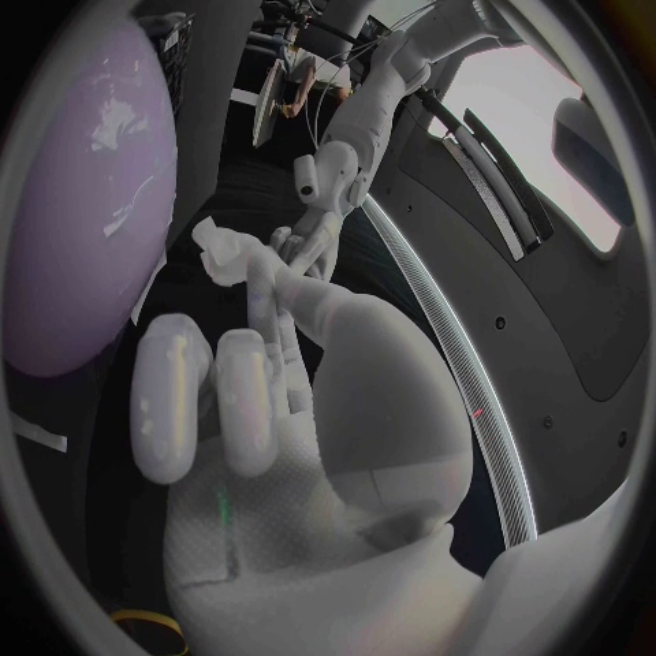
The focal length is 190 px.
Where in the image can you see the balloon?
(82, 220)

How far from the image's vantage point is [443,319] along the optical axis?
136.9 cm

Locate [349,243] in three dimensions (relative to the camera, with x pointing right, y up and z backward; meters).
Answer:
(0.230, 0.582, -1.547)

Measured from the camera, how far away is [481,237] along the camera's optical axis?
1.045m

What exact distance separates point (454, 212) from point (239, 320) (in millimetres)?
1773

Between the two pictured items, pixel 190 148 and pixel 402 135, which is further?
pixel 402 135

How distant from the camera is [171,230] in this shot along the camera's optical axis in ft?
1.042

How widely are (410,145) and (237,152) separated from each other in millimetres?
2199

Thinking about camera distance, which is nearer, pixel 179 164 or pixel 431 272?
pixel 179 164

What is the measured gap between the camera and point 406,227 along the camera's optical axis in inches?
71.14

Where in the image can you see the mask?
[226,246]

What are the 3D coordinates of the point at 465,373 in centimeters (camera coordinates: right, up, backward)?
(109.1, -28.9, -115.0)

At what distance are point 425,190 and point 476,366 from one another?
145.2 centimetres

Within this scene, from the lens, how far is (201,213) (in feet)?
3.013

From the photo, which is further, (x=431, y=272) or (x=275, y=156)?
(x=275, y=156)

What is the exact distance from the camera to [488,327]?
1.008m

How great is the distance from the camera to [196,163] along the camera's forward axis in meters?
0.336

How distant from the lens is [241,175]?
4.795ft

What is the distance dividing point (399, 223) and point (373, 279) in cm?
97.5
